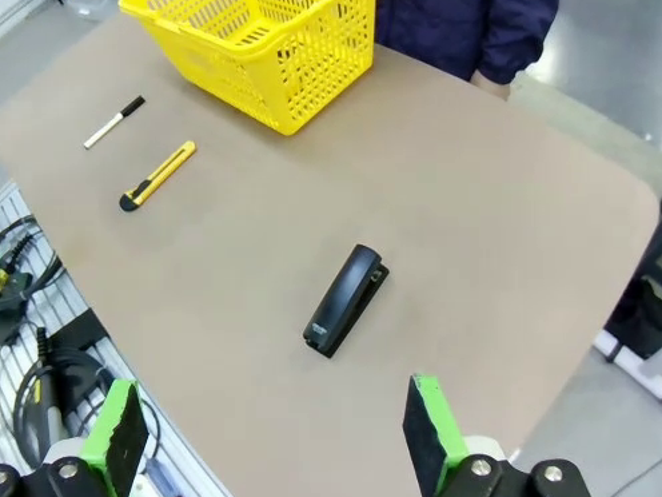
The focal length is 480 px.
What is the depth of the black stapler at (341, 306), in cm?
49.3
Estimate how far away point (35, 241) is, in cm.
93.6
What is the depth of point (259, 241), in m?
0.603
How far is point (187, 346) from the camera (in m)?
0.554
